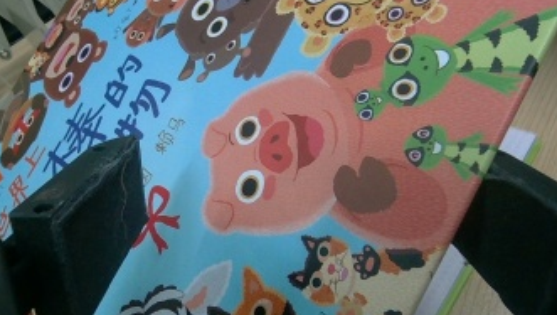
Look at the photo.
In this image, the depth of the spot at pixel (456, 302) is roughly 14.1 cm.
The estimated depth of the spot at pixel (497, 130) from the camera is 7.3 cm.
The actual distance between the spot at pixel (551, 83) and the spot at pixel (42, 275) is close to 22.8 cm.
